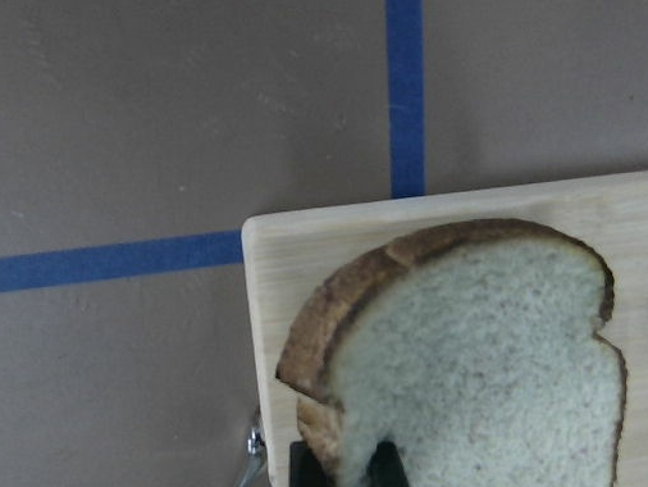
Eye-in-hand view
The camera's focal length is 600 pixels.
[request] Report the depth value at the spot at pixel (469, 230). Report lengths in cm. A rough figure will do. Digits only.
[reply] 15
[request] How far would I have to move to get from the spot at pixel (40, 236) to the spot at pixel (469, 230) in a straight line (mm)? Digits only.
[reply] 116
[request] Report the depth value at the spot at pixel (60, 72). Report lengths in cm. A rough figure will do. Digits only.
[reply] 15
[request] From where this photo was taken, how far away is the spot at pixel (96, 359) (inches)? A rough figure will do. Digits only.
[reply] 7
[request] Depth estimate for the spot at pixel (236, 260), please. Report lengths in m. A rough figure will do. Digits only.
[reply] 0.17
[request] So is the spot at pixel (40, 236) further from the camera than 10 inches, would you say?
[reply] no
